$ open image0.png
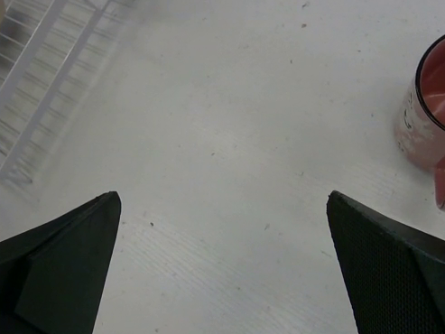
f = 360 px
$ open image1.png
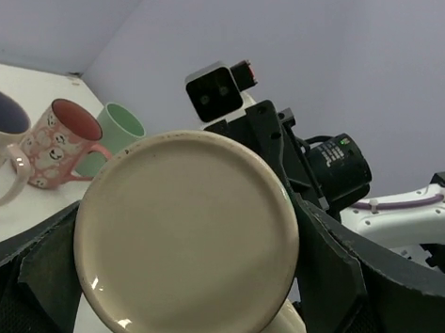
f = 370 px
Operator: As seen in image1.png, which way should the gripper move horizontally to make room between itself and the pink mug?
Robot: right
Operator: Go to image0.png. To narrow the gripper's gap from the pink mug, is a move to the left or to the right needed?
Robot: right
